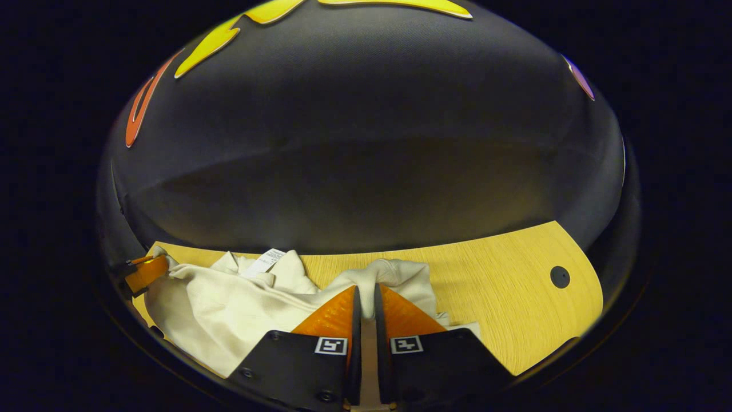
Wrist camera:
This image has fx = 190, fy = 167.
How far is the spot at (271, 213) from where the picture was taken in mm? 206 mm.
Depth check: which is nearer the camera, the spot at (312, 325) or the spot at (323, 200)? The spot at (312, 325).
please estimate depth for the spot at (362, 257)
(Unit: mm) 250 mm.
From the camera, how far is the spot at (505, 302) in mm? 150 mm.
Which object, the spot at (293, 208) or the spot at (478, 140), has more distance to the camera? The spot at (293, 208).
